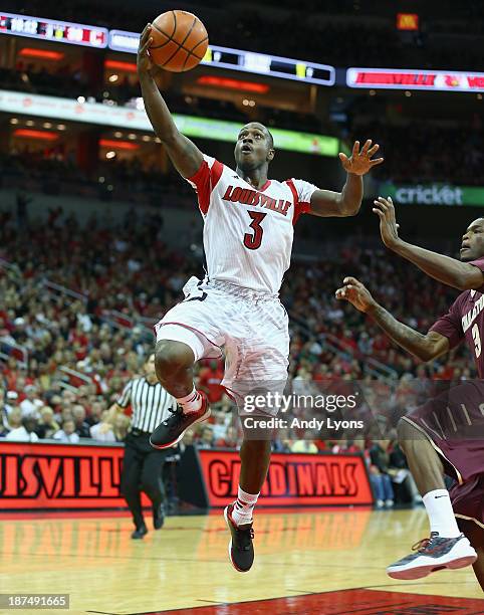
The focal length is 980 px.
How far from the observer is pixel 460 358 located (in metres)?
27.7

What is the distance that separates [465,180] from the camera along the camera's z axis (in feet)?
122

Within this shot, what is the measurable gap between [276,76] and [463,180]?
8397mm

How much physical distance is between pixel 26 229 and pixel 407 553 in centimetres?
1947

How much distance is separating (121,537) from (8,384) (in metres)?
5.63

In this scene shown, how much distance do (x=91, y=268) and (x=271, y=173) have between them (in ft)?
47.4

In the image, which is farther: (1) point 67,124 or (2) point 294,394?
(1) point 67,124

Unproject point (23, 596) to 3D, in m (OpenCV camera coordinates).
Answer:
(-1.68, 2.22, 7.57)

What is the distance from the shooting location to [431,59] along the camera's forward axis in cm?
3766

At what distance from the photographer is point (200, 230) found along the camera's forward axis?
110ft

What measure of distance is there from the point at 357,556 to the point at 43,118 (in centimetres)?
2299

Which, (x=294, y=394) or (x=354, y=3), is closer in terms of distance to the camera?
(x=294, y=394)

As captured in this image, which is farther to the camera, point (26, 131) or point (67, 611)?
point (26, 131)

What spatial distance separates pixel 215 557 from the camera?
10914 millimetres

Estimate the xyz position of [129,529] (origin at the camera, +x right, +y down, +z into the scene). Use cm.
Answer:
(-156, 305, 1356)

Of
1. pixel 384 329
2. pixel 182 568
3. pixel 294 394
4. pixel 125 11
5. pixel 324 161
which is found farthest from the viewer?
pixel 324 161

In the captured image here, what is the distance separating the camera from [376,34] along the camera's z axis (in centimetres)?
3800

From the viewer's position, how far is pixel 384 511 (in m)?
18.6

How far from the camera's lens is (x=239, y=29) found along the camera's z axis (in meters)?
37.0

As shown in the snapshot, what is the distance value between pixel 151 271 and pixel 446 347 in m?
22.4

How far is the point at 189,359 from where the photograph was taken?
6207mm

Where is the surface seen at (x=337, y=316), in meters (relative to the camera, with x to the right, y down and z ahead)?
(2.85, 0.25, 29.27)

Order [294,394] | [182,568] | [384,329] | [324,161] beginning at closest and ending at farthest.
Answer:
[384,329]
[182,568]
[294,394]
[324,161]
